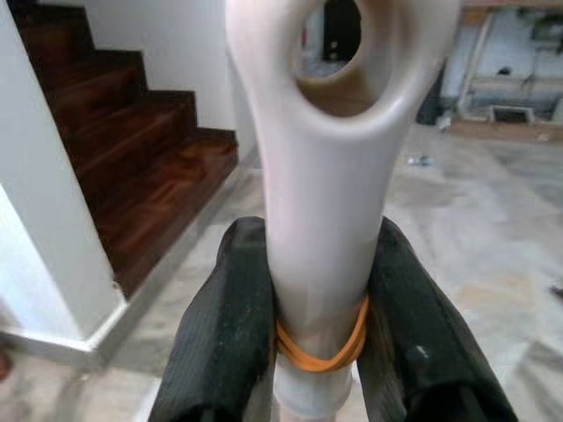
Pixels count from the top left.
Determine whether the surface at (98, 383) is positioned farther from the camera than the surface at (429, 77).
Yes.

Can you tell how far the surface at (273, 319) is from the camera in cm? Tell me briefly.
I'd say 6 centimeters.

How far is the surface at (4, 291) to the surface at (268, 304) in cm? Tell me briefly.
Just about 100 centimeters.

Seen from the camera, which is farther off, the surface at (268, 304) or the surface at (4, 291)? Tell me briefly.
The surface at (4, 291) sits farther back.

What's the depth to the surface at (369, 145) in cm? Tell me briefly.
That's 7 centimeters.

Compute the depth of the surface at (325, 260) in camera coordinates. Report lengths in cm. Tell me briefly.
Roughly 6 centimeters from the viewpoint.

